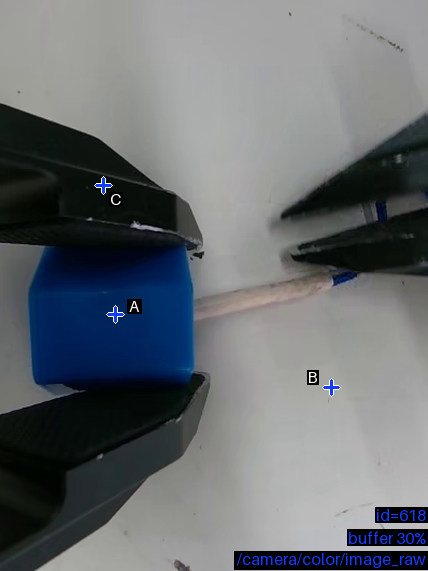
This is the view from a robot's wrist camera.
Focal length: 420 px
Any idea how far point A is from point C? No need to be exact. 1 inch
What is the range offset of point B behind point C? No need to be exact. 2 inches
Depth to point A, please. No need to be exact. 3 inches
